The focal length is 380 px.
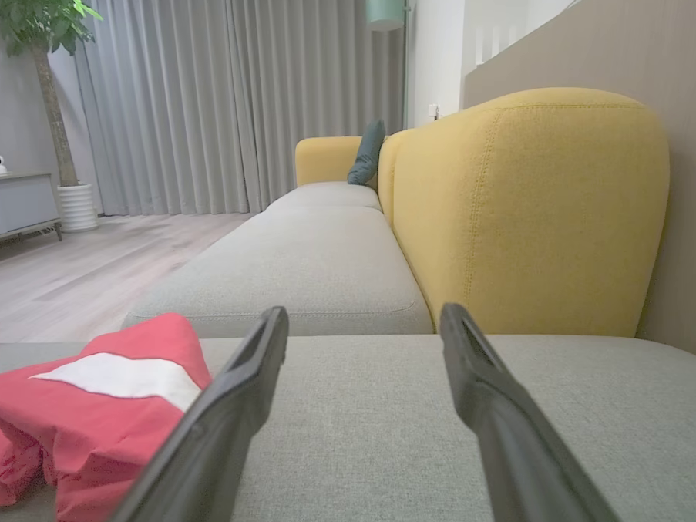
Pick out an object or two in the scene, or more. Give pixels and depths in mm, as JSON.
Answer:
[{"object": "garment", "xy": [65, 419], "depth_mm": 204}]

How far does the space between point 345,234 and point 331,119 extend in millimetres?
2923

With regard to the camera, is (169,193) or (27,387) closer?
(27,387)

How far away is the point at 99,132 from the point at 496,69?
3.826m

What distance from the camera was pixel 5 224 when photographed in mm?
2397

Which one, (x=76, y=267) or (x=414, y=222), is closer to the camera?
(x=414, y=222)

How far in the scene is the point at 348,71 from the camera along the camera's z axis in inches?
141.25

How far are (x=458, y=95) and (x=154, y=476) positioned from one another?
6.448 ft

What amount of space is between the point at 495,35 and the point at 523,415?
6.553ft

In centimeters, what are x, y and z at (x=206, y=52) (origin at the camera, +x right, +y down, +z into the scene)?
(-128.0, -188.4, 355.7)

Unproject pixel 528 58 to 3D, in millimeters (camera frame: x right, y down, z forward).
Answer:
(500, -562, 1064)

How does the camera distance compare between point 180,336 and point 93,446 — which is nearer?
point 93,446

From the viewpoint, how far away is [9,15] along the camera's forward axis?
2639mm

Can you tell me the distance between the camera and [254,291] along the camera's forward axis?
27.17 inches

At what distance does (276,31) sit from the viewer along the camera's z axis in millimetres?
3518

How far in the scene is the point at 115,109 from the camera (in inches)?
145.23

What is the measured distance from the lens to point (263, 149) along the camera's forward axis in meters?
3.777

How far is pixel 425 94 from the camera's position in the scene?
2611 millimetres
